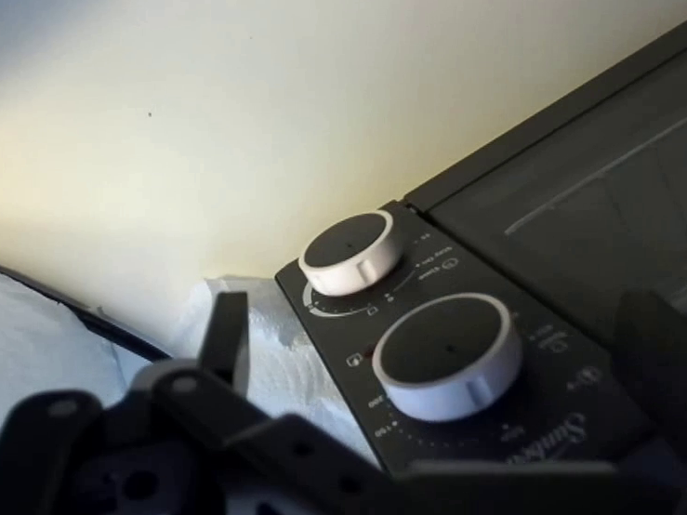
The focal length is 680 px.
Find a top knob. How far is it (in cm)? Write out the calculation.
Pixel: (351, 255)
Opposite edges: (307, 277), (394, 234)
Size in pixels = sqrt((394 - 307)^2 + (277 - 234)^2) = 97 px
True size: about 3.8 cm
Depth = focal length * true size / size in pixels = 680 * 3.8 / 97 = 26.6 cm
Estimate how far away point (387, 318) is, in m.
0.24
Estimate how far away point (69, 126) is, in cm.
30.7
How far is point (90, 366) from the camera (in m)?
0.31
